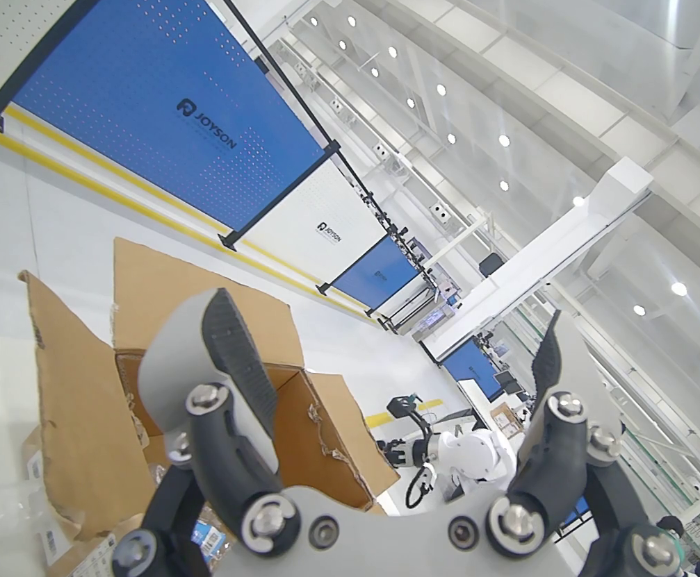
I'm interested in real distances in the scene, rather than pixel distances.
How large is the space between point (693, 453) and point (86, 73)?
11977 millimetres

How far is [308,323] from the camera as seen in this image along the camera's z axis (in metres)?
3.106

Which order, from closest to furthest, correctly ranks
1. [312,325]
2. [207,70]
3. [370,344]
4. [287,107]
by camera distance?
1. [207,70]
2. [287,107]
3. [312,325]
4. [370,344]

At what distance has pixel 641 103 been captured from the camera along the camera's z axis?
19.613ft

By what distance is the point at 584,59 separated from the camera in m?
6.403

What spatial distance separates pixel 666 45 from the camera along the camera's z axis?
16.170 feet

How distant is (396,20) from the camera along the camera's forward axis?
9885 mm

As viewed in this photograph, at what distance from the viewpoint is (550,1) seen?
6247mm

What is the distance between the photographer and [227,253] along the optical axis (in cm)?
269.5

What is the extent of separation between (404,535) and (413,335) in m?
7.119

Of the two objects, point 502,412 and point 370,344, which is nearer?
point 502,412

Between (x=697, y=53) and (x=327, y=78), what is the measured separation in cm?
969.3

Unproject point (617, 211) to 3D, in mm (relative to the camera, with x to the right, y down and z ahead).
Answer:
(5479, -1616, 6116)

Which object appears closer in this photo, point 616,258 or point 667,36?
point 667,36

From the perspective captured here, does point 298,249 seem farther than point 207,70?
Yes

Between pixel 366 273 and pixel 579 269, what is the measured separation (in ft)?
25.999

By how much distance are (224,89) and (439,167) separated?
31.429 feet

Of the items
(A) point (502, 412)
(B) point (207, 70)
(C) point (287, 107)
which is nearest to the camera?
(B) point (207, 70)

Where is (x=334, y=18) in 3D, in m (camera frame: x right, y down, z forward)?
(-0.558, -9.091, 11.229)

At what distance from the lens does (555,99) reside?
6693 mm

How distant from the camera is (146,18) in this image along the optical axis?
1.574 metres

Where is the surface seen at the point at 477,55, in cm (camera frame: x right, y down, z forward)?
(305.7, -572.6, 775.3)

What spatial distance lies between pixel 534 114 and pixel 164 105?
8.625 m
